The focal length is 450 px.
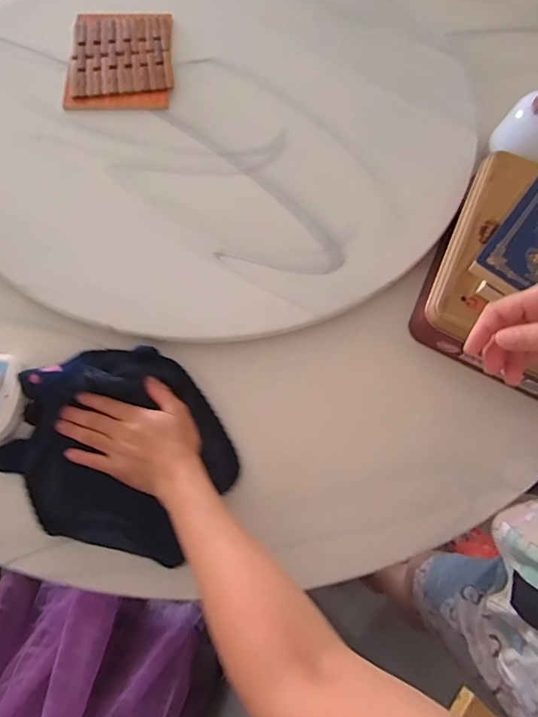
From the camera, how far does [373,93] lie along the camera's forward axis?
2.116 ft

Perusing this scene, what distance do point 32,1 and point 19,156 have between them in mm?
358

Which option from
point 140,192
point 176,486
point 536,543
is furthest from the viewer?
point 140,192

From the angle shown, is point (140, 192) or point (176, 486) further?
point (140, 192)

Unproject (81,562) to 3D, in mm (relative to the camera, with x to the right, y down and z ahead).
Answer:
(-191, 196, 445)

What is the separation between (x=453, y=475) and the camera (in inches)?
21.47

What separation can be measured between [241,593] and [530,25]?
100.0 centimetres

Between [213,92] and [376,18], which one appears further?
[376,18]

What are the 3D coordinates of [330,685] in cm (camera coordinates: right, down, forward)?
(2.9, 18.2, 29.4)

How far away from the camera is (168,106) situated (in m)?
0.590

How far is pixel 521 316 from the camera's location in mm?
401

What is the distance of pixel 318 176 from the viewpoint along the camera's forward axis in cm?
58.3

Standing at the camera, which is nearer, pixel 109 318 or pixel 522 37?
pixel 109 318

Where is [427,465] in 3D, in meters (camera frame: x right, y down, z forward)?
(0.162, 0.109, 0.546)

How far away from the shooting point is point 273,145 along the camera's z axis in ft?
1.915

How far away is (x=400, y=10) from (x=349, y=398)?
0.674m

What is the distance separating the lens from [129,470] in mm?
461

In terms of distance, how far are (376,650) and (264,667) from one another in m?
0.722

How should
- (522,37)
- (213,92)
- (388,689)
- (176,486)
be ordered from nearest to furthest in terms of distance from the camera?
(388,689) → (176,486) → (213,92) → (522,37)

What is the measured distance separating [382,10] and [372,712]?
90.3 centimetres

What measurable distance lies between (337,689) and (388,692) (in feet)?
0.089

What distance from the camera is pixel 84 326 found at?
0.507 metres

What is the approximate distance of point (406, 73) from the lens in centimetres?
67.6
